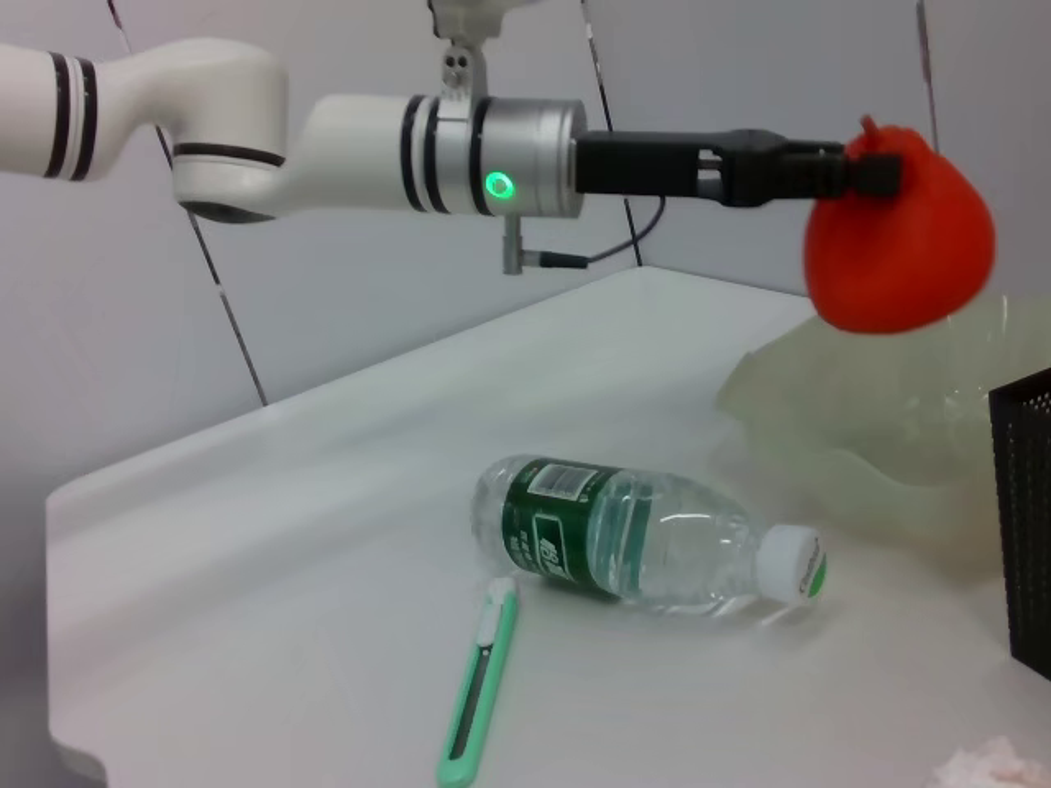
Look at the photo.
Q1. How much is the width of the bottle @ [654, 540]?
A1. approximately 6.0 centimetres

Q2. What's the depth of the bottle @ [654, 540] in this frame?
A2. approximately 44.2 centimetres

